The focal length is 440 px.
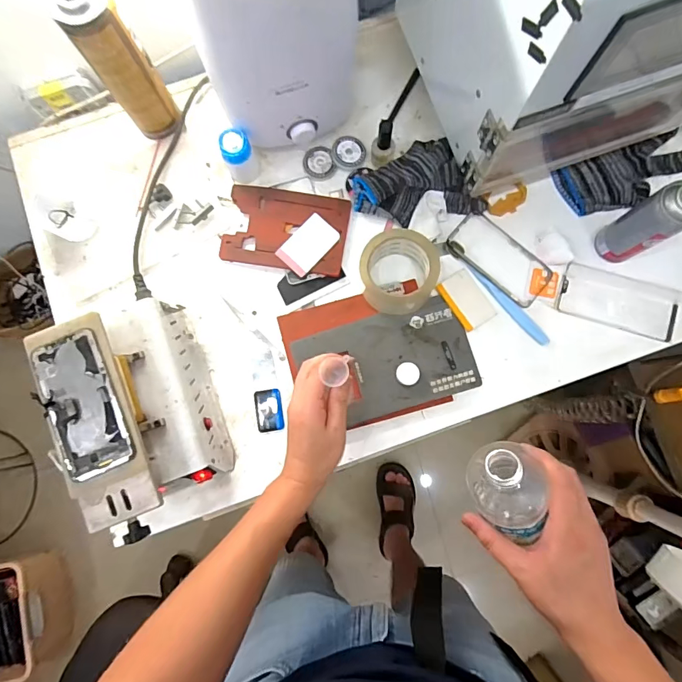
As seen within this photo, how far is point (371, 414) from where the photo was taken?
55.8cm

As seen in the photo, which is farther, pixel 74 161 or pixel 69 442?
pixel 74 161

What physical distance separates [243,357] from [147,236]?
21.1 centimetres

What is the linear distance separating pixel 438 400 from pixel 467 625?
297 mm

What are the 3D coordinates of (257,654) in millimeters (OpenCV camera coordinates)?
(-93, 350, 489)

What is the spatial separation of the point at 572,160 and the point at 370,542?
1.069 metres

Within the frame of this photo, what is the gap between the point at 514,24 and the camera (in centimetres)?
37.3

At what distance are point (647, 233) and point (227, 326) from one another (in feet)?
1.709

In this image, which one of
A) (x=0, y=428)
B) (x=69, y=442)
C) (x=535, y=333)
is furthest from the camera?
(x=0, y=428)

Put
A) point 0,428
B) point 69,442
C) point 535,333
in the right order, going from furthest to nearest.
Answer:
1. point 0,428
2. point 535,333
3. point 69,442

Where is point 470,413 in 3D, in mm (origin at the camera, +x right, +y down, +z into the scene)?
(170, 95, 576)

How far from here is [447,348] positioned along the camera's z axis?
569 mm

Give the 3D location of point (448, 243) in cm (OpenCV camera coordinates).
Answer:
(14.5, -13.1, 58.5)

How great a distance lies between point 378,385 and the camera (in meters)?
0.565

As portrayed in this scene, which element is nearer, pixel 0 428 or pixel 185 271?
pixel 185 271

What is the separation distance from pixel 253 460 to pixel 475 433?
2.874ft

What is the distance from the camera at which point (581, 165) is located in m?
0.601

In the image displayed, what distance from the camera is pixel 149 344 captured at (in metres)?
0.504

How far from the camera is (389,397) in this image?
0.559 m

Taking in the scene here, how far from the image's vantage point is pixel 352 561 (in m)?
1.230

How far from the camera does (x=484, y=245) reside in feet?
1.934

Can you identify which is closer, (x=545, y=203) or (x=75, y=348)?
(x=75, y=348)

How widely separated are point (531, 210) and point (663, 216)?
159mm
